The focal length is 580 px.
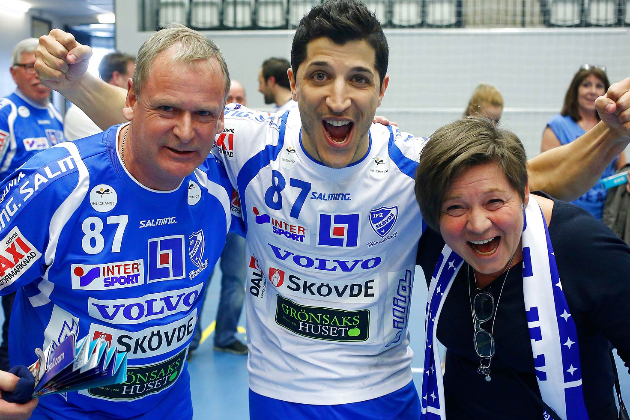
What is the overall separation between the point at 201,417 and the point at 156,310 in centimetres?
247

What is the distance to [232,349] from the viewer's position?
5.02m

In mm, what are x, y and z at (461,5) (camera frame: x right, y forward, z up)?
(2595, 10353, 3611)

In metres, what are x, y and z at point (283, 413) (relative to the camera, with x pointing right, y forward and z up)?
(-0.10, 1.87, -0.65)

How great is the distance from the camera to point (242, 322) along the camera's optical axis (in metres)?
6.06

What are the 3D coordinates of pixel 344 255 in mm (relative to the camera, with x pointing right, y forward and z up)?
(91, 1833, -142)

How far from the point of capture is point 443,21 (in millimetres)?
10045

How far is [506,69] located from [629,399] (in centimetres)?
665

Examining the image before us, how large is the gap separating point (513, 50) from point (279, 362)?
890 cm

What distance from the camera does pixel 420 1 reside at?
10250 millimetres

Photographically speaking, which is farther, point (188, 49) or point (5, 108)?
point (5, 108)

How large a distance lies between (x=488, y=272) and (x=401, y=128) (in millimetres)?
8290

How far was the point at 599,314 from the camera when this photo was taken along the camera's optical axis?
1526 millimetres

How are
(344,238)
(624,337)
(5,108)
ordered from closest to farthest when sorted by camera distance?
1. (624,337)
2. (344,238)
3. (5,108)

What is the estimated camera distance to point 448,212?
62.9 inches

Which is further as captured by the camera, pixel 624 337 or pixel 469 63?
pixel 469 63

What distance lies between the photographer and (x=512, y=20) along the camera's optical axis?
10.0 metres

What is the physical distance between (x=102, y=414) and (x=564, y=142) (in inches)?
167

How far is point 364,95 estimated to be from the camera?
5.74ft

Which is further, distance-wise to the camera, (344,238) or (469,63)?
(469,63)

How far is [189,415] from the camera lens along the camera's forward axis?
1904mm

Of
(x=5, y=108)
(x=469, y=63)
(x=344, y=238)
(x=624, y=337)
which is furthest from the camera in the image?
(x=469, y=63)

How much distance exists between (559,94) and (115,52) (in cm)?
723
